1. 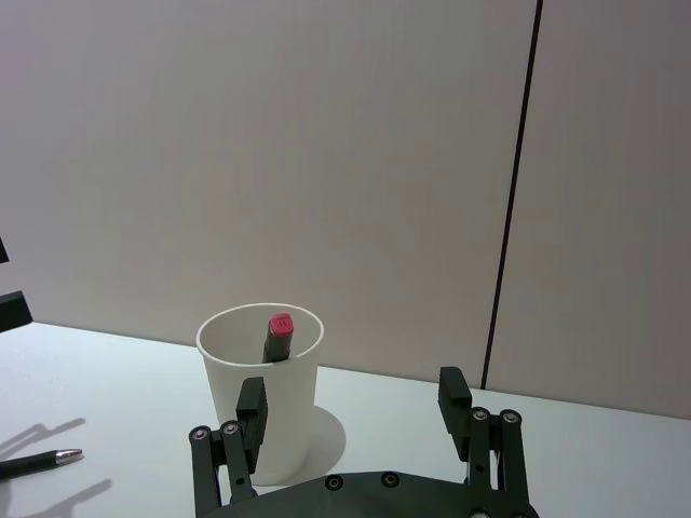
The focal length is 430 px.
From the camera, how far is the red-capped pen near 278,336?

25.0 centimeters

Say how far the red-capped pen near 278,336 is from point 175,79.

27.7 centimeters

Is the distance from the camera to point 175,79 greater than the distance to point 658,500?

Yes

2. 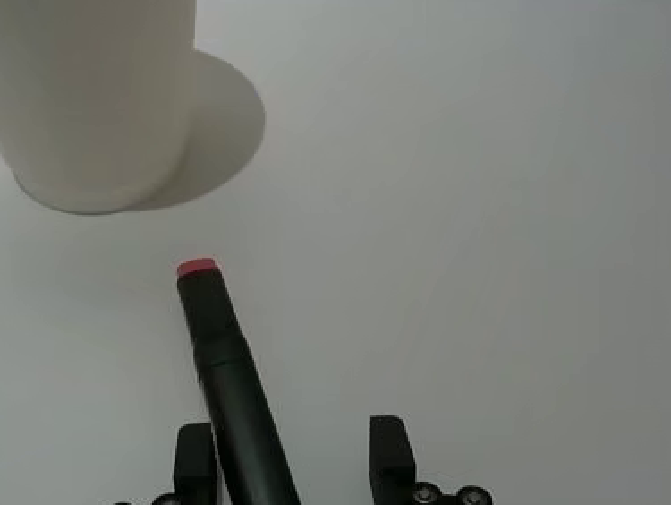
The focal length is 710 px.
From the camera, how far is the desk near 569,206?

24.8 centimeters

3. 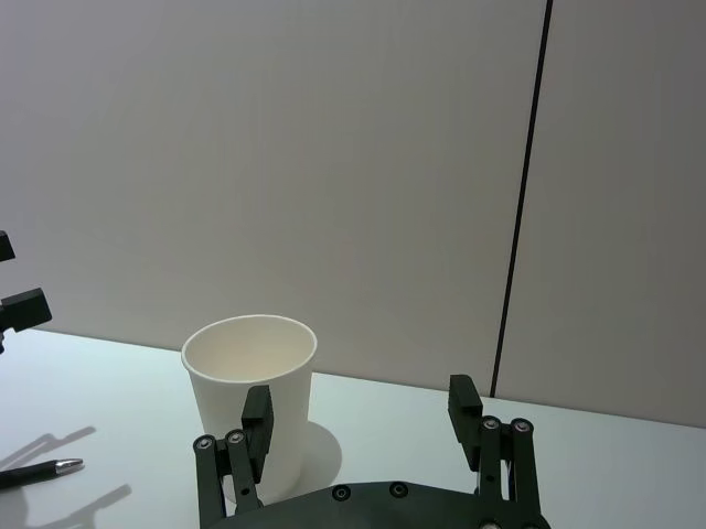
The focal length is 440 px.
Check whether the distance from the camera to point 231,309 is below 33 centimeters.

No

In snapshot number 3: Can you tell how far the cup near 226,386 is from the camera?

25.5 centimeters

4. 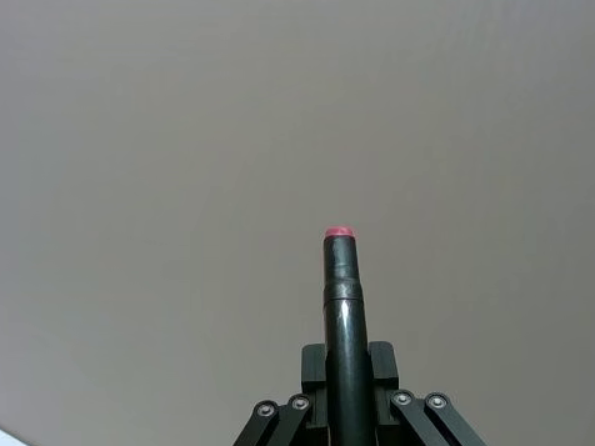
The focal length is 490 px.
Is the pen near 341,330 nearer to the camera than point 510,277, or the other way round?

The pen near 341,330

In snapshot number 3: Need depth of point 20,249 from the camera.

49.6 centimeters

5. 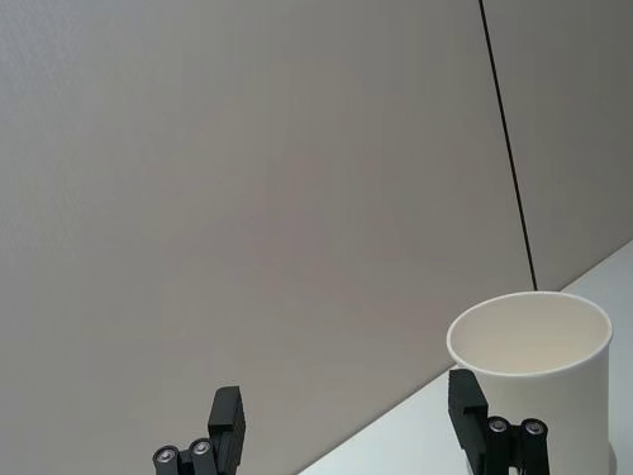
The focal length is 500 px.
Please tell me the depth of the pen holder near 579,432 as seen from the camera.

25.7 centimeters

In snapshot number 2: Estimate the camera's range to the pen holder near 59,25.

16.7 centimeters

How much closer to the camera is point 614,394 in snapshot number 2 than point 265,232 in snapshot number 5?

14.2 centimeters

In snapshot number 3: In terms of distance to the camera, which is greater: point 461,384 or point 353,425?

Point 353,425

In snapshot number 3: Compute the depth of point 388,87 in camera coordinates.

34.9 centimeters

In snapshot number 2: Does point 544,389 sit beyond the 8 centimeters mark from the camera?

Yes

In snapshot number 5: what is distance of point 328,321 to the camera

38.5 centimeters

